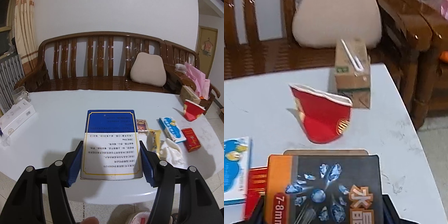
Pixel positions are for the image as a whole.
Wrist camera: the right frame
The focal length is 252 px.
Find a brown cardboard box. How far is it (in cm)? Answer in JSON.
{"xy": [352, 70], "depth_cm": 37.8}
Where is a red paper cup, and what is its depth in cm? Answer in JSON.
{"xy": [324, 117], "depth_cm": 36.0}
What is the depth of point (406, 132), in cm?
38.4
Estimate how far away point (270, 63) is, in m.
1.049
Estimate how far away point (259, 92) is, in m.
0.493
